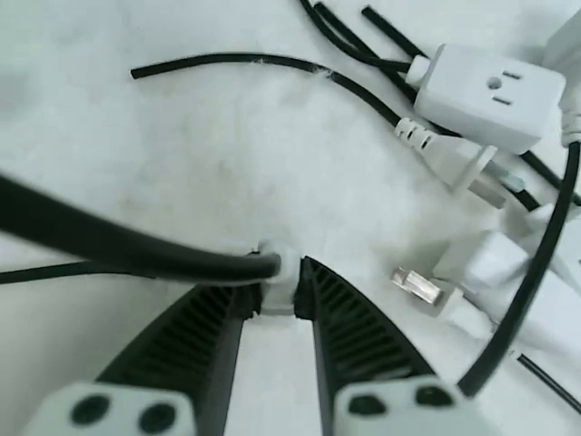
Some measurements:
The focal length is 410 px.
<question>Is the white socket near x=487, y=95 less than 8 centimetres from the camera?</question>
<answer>no</answer>
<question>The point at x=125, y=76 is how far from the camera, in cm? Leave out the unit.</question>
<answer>19.2</answer>
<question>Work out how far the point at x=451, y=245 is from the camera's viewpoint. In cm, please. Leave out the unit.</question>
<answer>16.1</answer>
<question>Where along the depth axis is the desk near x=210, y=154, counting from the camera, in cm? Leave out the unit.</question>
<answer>18.2</answer>
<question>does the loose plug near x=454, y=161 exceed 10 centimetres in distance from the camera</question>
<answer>yes</answer>
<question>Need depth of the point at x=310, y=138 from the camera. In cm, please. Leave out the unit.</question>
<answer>18.2</answer>
